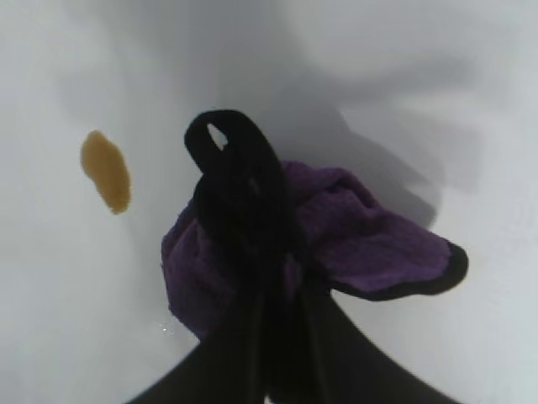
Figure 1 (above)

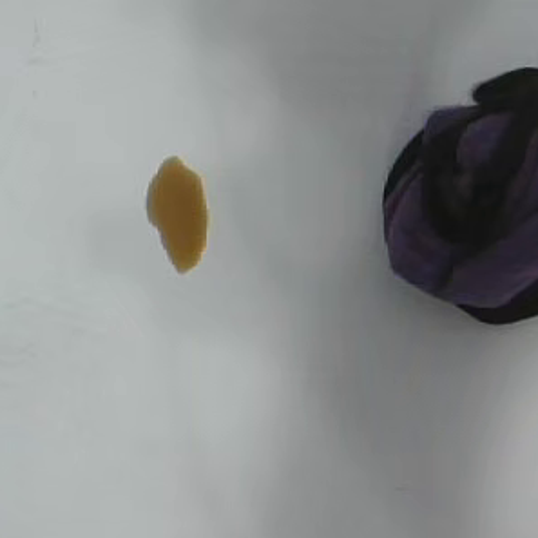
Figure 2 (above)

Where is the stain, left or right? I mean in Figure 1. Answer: Left.
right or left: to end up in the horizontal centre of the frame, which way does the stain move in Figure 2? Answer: Right.
